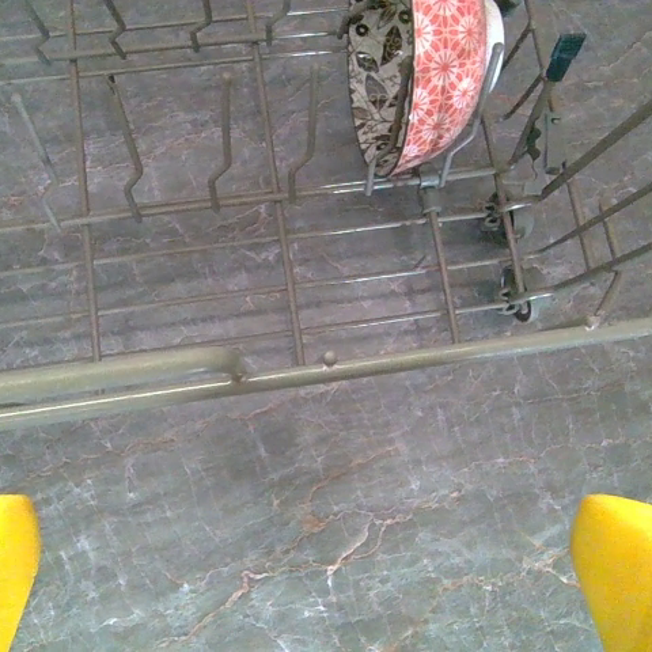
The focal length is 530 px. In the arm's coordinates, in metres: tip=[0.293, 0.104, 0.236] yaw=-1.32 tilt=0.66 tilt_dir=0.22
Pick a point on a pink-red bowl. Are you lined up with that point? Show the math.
Pink-red bowl: at (446, 75)
Going straight down, the gripper lands at: (296, 457)
Gap right in the image: about 0.062 m
Gap up in the image: about 0.162 m
Image right, in the arm's axes = (cos(yaw), sin(yaw)) = (cos(-1.32), sin(-1.32)) = (0.248, -0.969)
Image up, in the arm's axes = (-sin(yaw), cos(yaw)) = (0.969, 0.248)
Move = gap right * image right + gap up * image up = 0.062 * (0.248, -0.969) + 0.162 * (0.969, 0.248) = (0.172, -0.020) m
Goal = tip + move = (0.293, 0.104) + (0.172, -0.020) = (0.465, 0.084) m
Distance to move = sqrt(0.172^2 + (-0.020)^2) = 0.173 m
Lined up (within 0.02 m)? 0.173 >= 0.02, so no
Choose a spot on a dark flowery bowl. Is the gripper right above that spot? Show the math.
Dark flowery bowl: at (371, 86)
Going straight down, the gripper lands at: (296, 457)
Gap right in the image: about 0.044 m
Gap up in the image: about 0.218 m
Image right, in the arm's axes = (cos(yaw), sin(yaw)) = (cos(-1.32), sin(-1.32)) = (0.248, -0.969)
Image up, in the arm's axes = (-sin(yaw), cos(yaw)) = (0.969, 0.248)
Move = gap right * image right + gap up * image up = 0.044 * (0.248, -0.969) + 0.218 * (0.969, 0.248) = (0.222, 0.011) m
Goal = tip + move = (0.293, 0.104) + (0.222, 0.011) = (0.515, 0.115) m
Distance to move = sqrt(0.222^2 + 0.011^2) = 0.222 m
Lined up (within 0.02 m)? 0.222 >= 0.02, so no
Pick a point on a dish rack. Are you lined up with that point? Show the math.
Dish rack: at (136, 379)
Going straight down, the gripper lands at: (296, 457)
Gap right in the image: about -0.038 m
Gap up in the image: about 0.026 m
Image right, in the arm's axes = (cos(yaw), sin(yaw)) = (cos(-1.32), sin(-1.32)) = (0.248, -0.969)
Image up, in the arm's axes = (-sin(yaw), cos(yaw)) = (0.969, 0.248)
Move = gap right * image right + gap up * image up = -0.038 * (0.248, -0.969) + 0.026 * (0.969, 0.248) = (0.016, 0.043) m
Goal = tip + move = (0.293, 0.104) + (0.016, 0.043) = (0.309, 0.147) m
Distance to move = sqrt(0.016^2 + 0.043^2) = 0.046 m
Lined up (within 0.02 m)? 0.046 >= 0.02, so no
